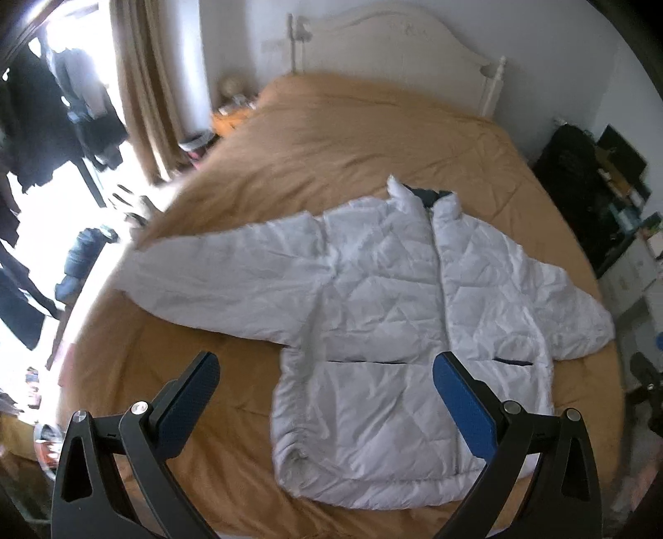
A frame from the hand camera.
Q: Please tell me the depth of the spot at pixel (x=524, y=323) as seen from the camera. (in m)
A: 0.54 m
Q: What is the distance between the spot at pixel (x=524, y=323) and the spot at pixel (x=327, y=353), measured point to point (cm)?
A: 54 cm
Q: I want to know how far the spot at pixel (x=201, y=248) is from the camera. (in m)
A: 0.62 m
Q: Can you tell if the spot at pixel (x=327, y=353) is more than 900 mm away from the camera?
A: no
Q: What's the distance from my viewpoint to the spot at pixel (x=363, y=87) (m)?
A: 1.39 m
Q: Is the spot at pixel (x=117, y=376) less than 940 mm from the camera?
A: yes
